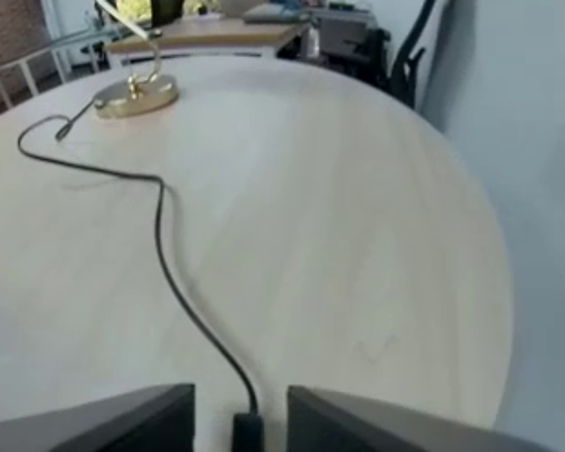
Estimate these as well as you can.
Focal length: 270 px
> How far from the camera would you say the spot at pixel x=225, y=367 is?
13.8 centimetres
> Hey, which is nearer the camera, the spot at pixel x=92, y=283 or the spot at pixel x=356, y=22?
the spot at pixel x=92, y=283
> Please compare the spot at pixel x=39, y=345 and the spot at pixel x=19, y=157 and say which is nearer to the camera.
the spot at pixel x=39, y=345
